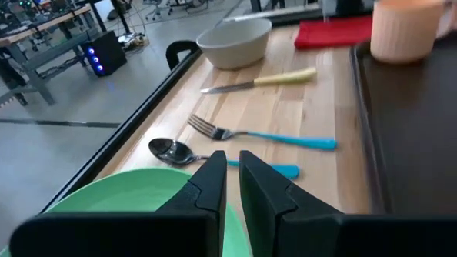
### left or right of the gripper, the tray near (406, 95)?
Right.

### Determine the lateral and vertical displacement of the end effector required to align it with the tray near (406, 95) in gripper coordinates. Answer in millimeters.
Right 248 mm, then down 24 mm.

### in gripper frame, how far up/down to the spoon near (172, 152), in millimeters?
Down 97 mm.

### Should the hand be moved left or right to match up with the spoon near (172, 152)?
Left.

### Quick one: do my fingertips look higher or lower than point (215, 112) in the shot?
Lower.

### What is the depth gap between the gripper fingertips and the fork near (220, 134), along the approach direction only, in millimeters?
Approximately 236 mm.

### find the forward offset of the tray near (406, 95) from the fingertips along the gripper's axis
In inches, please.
Approximately 8.9 in.

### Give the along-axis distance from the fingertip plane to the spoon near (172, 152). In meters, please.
Approximately 0.201 m.

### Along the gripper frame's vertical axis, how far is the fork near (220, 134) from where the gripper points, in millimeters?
Down 86 mm.

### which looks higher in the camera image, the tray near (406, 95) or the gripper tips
The tray near (406, 95).

